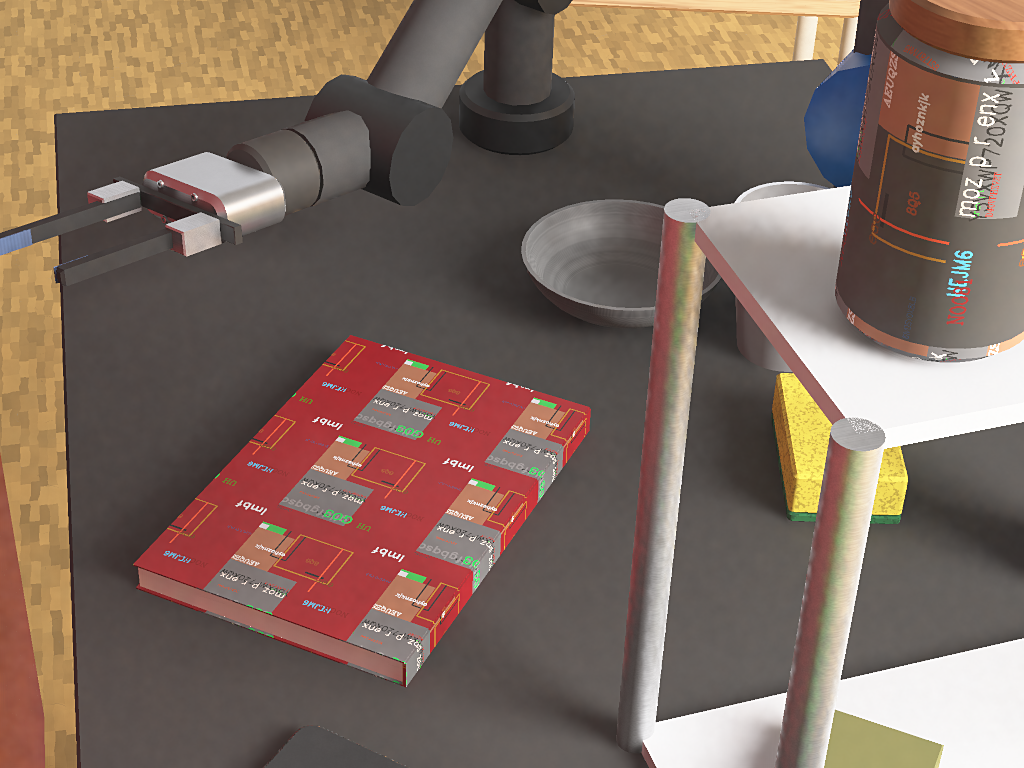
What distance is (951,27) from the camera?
0.625 metres

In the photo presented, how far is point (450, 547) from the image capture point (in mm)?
1061

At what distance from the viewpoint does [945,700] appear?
38.96 inches

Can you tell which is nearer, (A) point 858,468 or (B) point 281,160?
(A) point 858,468

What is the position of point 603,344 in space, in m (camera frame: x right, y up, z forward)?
(0.061, 0.026, 1.255)

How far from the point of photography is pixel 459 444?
44.69 inches

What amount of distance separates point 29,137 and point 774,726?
2.085 metres

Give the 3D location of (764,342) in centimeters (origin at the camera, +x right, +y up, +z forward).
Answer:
(16.3, 2.7, 122.4)

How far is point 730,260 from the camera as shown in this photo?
0.754 metres

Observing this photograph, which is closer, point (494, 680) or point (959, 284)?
point (959, 284)

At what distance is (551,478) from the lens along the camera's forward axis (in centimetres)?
113.4

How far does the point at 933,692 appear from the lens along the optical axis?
994 millimetres

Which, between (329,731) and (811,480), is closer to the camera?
(329,731)

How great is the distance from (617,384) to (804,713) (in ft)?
1.643

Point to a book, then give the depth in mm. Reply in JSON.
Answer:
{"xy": [367, 507], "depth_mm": 1086}

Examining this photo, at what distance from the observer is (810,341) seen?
711 mm

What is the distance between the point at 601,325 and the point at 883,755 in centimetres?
41.2

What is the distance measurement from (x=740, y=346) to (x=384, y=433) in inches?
10.13
